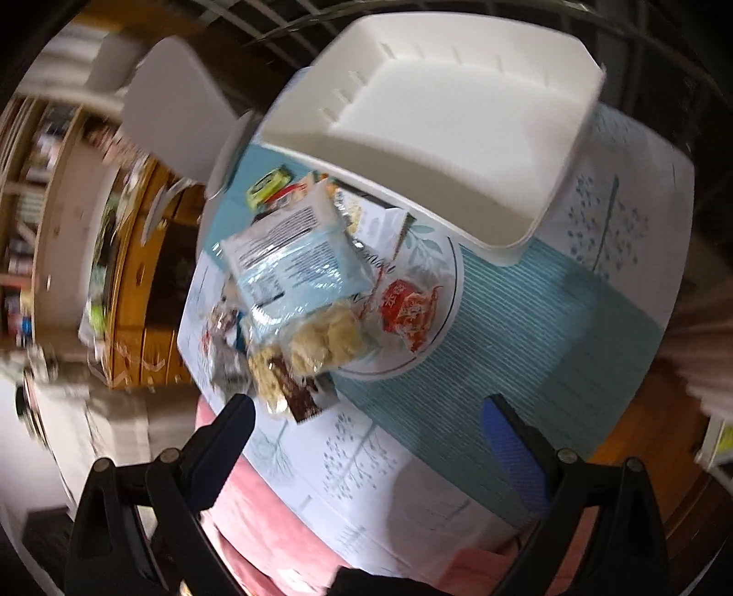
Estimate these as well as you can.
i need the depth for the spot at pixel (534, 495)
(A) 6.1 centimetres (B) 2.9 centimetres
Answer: A
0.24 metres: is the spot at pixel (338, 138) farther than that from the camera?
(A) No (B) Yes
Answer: B
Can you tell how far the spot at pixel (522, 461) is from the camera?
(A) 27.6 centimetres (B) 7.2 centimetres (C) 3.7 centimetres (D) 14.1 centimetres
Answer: B
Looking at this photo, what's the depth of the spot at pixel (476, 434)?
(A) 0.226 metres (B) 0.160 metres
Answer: A
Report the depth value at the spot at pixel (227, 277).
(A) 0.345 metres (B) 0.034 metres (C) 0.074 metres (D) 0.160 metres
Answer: A
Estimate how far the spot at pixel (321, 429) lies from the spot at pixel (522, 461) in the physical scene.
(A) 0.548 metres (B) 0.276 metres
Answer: B
